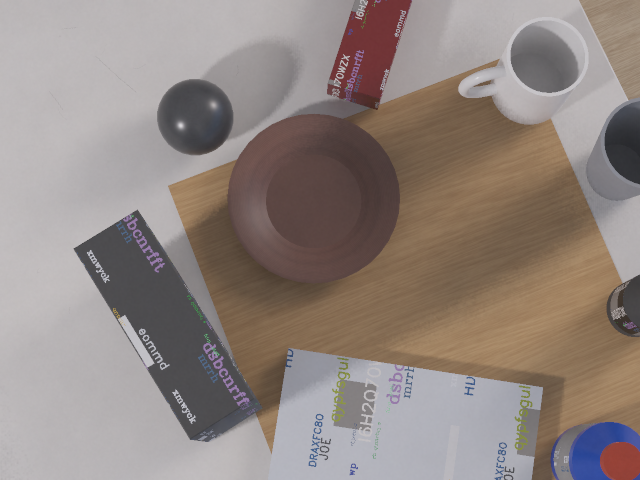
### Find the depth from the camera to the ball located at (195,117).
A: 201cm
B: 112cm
B: 112cm

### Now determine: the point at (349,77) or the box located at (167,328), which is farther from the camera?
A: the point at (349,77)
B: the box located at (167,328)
A: the point at (349,77)

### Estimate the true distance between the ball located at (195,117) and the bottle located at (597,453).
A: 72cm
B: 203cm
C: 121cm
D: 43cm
D: 43cm

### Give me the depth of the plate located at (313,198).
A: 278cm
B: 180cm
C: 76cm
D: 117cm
D: 117cm

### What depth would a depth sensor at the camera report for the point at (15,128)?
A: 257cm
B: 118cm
B: 118cm

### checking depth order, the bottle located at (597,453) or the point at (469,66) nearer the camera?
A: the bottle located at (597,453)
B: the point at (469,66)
A: the bottle located at (597,453)

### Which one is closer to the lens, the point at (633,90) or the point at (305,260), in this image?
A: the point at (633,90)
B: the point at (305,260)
B: the point at (305,260)

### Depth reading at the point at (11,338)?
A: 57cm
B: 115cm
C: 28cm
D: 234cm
B: 115cm

